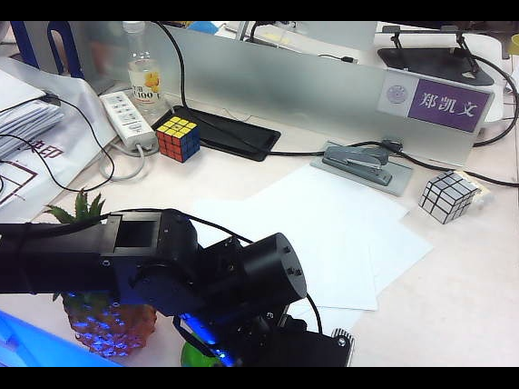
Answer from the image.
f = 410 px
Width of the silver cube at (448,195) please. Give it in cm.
8.2cm
